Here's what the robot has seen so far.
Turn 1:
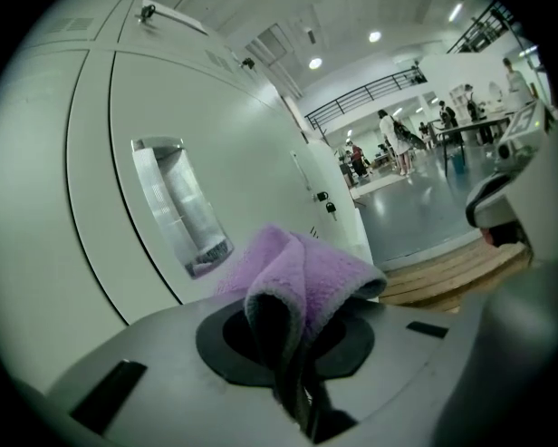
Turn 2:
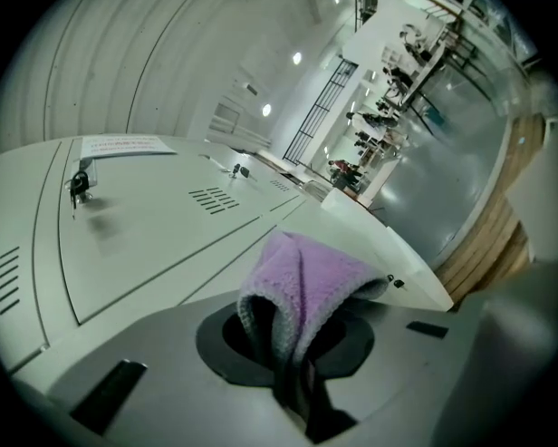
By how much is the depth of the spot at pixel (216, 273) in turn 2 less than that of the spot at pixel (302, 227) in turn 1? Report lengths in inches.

4.2 in

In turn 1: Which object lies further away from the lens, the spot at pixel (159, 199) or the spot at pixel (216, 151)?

the spot at pixel (216, 151)

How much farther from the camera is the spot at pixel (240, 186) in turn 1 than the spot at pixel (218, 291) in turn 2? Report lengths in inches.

1.1 in

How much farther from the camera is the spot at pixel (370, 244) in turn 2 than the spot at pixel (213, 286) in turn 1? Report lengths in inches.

15.8 in

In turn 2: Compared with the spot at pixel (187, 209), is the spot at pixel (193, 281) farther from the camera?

no

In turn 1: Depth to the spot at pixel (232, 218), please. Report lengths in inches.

4.4 in

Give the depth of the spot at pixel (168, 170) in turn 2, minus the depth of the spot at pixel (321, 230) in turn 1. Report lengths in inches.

-4.2 in

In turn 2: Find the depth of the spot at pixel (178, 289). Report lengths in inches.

3.4 in

